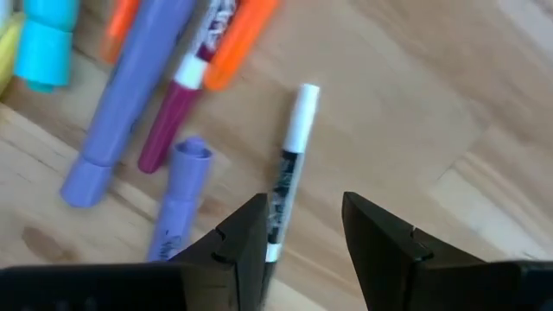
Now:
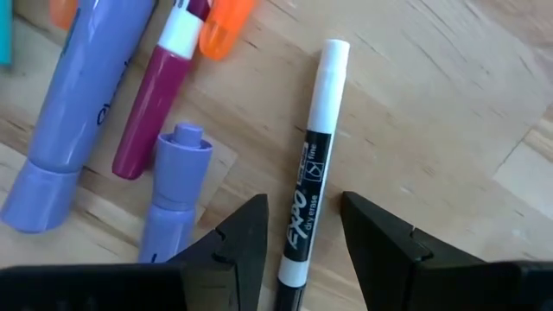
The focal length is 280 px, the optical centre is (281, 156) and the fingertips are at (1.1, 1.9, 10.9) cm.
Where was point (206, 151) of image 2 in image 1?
[208, 159]
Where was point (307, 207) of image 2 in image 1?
[281, 205]
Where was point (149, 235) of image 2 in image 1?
[164, 217]
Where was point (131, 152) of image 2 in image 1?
[152, 155]
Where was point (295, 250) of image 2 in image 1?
[271, 235]
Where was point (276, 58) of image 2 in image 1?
[262, 90]
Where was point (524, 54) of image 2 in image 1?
[457, 102]
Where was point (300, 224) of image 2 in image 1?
[275, 216]
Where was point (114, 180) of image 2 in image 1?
[137, 171]
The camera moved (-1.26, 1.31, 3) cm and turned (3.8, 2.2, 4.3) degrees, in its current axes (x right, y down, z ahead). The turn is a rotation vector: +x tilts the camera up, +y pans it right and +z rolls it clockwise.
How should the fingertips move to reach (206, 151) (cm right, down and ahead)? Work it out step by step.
Match in image 1: (208, 159)
Lens distortion: small
Corrected for the turn = (208, 159) rotated by (-3.8, -2.2, -4.3) degrees = (197, 184)
Parallax in y = 184 − 151 = 33 px
Pixels from centre = 184 − 156 = 28 px
Depth = (focal length × move down − pixels from centre × move ahead) ÷ parallax = (280 × 1.31 − 28 × 3) ÷ 33 = (366.8 − 84) ÷ 33 = 282.8 ÷ 33 = 8.6 cm
Right of the camera = (x − centre x) × depth ÷ focal length = (206 − 281) × 8.6 ÷ 280 = -2.3 cm
Down from the camera = (y − centre y) × depth ÷ focal length = (151 − 156) × 8.6 ÷ 280 = -0.2 cm
Offset = (right, down, depth) − fingertips = (-2.3, -0.2, 8.6) − (1.1, 1.9, 10.9) = (-3.4, -2.1, -2.3) cm
Between the fingers? no
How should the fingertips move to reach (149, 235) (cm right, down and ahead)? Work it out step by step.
Match in image 1: (164, 217)
Lens distortion: small, but the point shifts too little to triangulate reliably
Depth ≈ 9.0 cm
Right of the camera = (x − centre x) × depth ÷ focal length = (149 − 281) × 9.0 ÷ 280 = -4.2 cm
Down from the camera = (y − centre y) × depth ÷ focal length = (235 − 156) × 9.0 ÷ 280 = 2.5 cm
Offset = (right, down, depth) − fingertips = (-4.2, 2.5, 9.0) − (1.1, 1.9, 10.9) = (-5.3, 0.6, -1.9) cm
Between the fingers? no
